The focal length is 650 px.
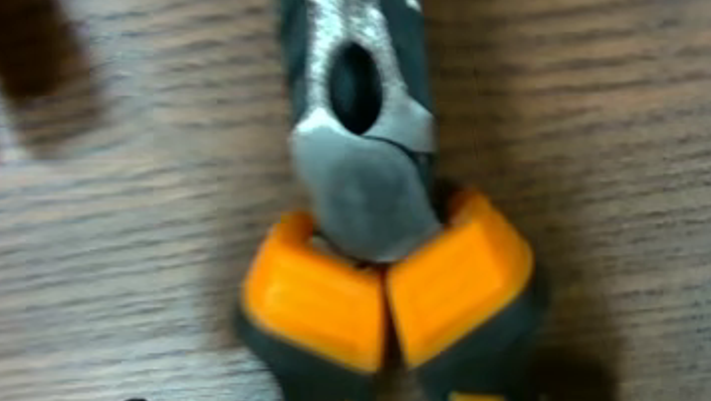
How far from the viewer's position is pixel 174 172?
9.9 cm

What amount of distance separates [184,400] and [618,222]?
78mm

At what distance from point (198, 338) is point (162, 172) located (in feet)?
0.094

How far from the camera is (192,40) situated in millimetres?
91

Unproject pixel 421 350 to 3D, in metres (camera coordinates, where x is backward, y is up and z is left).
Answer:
(-0.080, -0.018, -0.008)

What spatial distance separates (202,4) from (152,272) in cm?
4.3

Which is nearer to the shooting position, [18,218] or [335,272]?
[335,272]

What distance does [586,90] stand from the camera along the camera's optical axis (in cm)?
8.5

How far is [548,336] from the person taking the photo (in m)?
0.099

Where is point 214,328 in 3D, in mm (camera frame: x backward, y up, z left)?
(-107, -21, 23)

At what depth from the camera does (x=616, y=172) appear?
8.9cm

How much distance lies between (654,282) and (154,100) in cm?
7.8

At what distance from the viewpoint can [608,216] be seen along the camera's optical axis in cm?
9.1

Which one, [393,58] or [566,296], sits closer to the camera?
[393,58]

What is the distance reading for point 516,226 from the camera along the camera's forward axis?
3.68 inches

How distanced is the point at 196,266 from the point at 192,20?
0.038 metres

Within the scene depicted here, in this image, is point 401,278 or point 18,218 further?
point 18,218

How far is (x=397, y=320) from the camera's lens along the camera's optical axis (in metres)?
0.081

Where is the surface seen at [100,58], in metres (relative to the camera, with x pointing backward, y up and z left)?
(-0.094, 0.020, 0.036)

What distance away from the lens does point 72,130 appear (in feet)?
0.324

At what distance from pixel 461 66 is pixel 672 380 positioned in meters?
0.060
